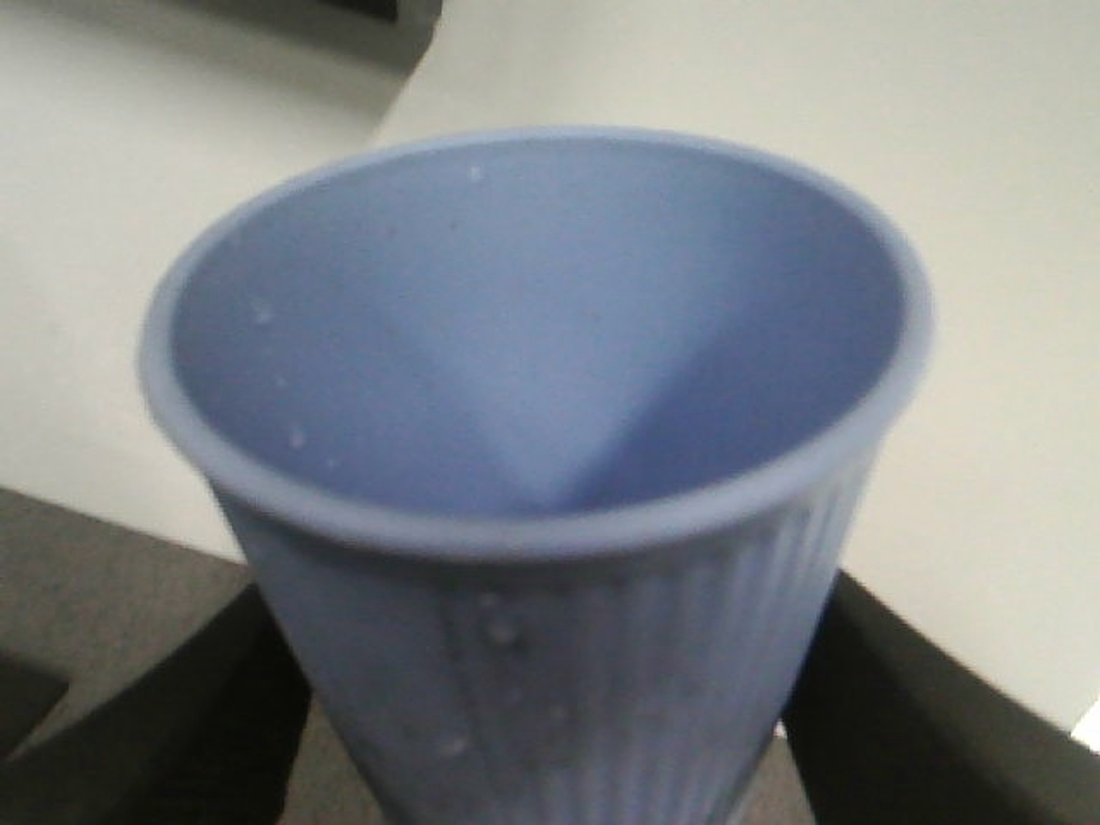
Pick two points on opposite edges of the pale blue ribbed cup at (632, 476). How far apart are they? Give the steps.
True size ≈ 5.7 cm
Endpoints: (205, 476), (863, 476)
Apparent size = 863 − 205 = 658 px
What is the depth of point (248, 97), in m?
0.373
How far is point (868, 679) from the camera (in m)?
0.088
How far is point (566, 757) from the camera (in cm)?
8.2
